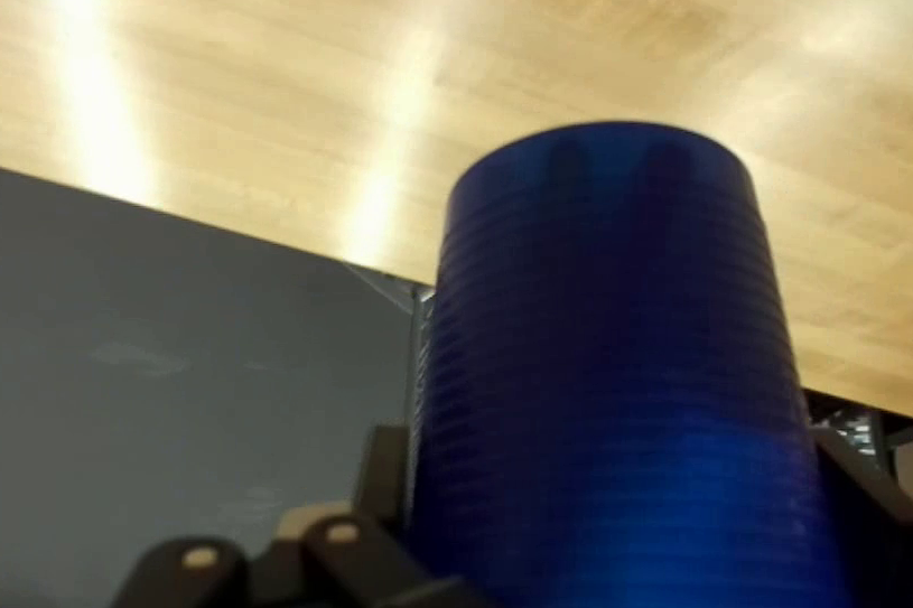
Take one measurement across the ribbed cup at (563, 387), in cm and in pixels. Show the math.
Actual size ≈ 6.6 cm
Edge pixels: (421, 383), (802, 396)
Size in pixels = sqrt((802 - 421)^2 + (396 - 383)^2) = 381 px
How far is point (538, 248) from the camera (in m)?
0.14
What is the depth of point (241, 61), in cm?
31.1
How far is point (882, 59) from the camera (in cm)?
28.6
